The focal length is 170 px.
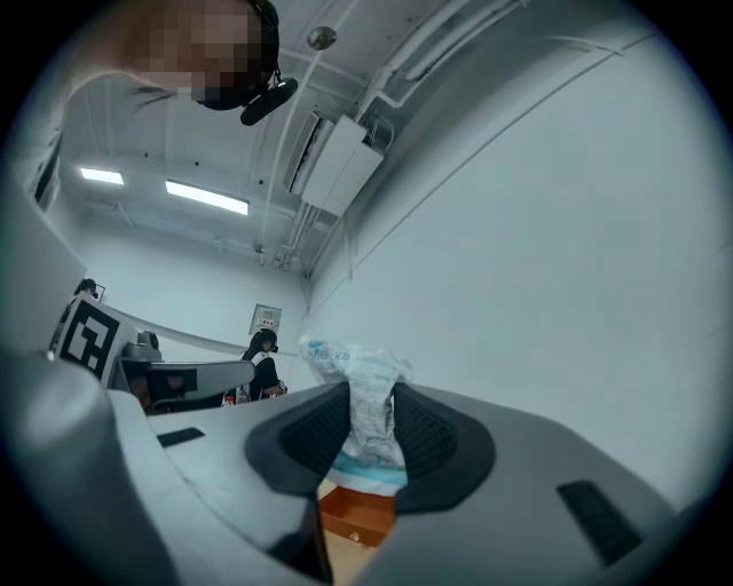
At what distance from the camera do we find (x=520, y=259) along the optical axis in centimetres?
48.2

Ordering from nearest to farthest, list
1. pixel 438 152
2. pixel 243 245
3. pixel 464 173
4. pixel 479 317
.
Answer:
pixel 479 317 → pixel 464 173 → pixel 438 152 → pixel 243 245

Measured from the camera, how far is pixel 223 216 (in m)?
2.216

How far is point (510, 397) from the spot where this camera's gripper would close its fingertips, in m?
0.592

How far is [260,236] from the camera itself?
267.9cm

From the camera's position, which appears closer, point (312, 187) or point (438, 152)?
point (438, 152)

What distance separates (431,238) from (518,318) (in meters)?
0.607

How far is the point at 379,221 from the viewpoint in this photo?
1591 millimetres

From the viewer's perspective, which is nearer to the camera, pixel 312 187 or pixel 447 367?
pixel 447 367

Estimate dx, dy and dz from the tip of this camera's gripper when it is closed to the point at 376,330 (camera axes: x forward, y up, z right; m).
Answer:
(1.029, -0.182, 0.047)

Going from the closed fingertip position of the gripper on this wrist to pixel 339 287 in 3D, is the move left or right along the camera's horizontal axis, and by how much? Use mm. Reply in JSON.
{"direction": "left", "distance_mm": 347}

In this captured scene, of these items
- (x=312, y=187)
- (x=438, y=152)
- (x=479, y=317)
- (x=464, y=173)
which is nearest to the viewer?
(x=479, y=317)

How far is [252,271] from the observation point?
9.405 feet

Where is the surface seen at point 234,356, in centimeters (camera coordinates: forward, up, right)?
(228.5, -99.5, -219.6)

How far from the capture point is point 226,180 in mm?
1777

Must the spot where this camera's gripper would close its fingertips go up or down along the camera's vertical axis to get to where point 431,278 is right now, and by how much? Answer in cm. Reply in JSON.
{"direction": "up", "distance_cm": 13.5}

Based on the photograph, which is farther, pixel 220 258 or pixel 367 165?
pixel 220 258

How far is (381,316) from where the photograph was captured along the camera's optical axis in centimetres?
111.7

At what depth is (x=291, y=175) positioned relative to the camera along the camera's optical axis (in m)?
1.508

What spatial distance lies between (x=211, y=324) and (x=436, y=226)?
131.52 inches

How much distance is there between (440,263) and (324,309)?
181.0cm

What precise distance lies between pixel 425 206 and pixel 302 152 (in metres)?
1.279

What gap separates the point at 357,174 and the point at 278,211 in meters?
1.399

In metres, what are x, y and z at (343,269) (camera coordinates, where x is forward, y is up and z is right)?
(2.018, 0.302, -0.322)

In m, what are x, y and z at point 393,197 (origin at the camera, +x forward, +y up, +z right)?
(1.469, 0.905, 0.214)

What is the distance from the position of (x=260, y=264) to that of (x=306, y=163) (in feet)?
7.477

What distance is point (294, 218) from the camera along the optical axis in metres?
2.322
